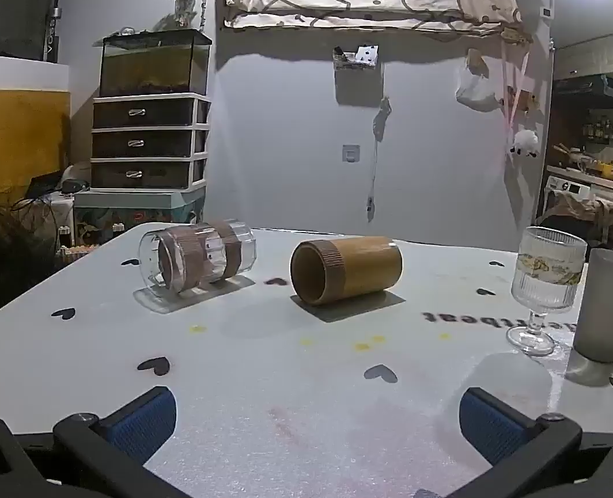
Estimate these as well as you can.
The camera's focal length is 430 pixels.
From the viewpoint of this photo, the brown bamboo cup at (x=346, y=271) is 46.6 centimeters away.
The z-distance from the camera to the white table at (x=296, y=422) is 28.2 centimeters.
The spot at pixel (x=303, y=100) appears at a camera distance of 131.8 centimeters.
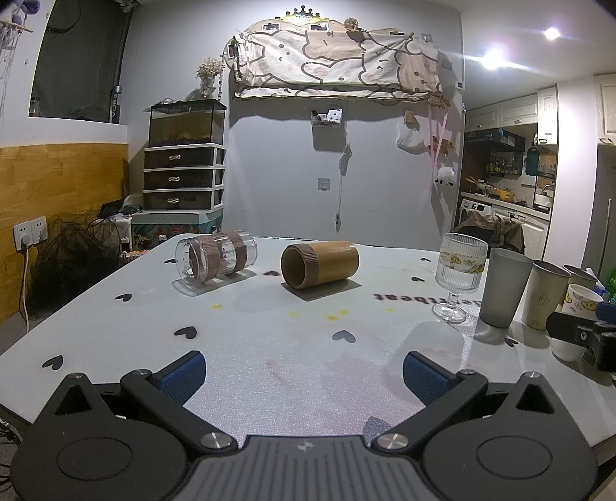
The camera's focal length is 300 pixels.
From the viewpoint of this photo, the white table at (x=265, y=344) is 32.6 centimeters away.
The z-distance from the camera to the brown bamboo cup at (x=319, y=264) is 46.5 centimeters.
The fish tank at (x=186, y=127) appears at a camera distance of 113.0 centimeters.
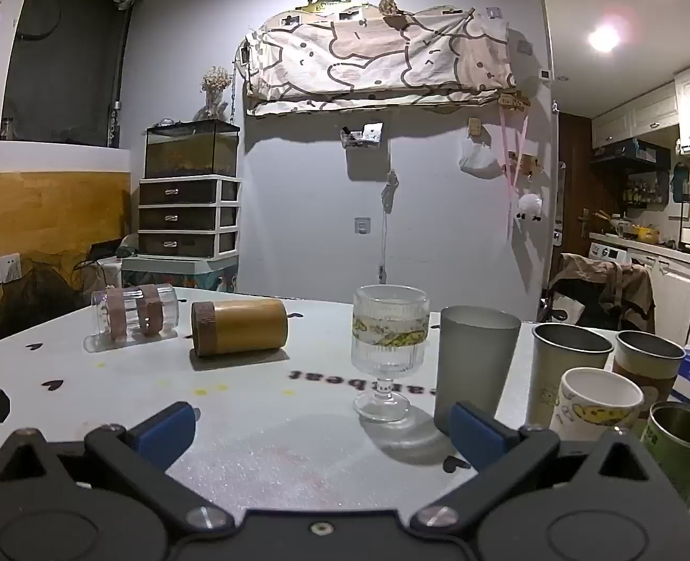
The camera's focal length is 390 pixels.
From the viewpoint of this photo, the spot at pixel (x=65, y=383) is 36.8 centimeters away.
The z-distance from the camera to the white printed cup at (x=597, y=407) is 19.5 centimeters.
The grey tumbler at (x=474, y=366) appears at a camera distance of 31.9 centimeters.
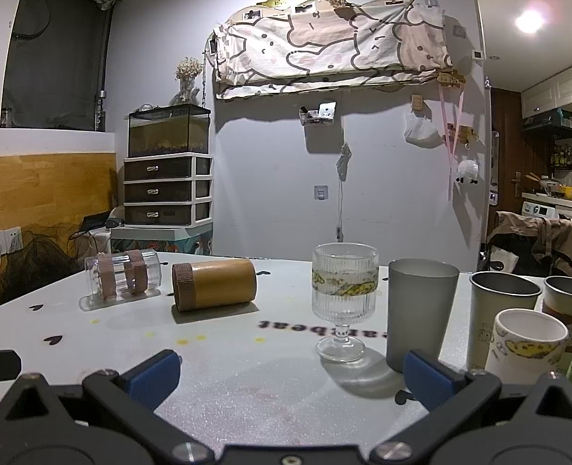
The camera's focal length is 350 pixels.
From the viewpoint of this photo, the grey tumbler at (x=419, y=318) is 31.5 centimeters away.
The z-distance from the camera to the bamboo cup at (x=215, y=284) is 49.4 centimeters.
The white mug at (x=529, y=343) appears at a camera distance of 18.6 centimeters.
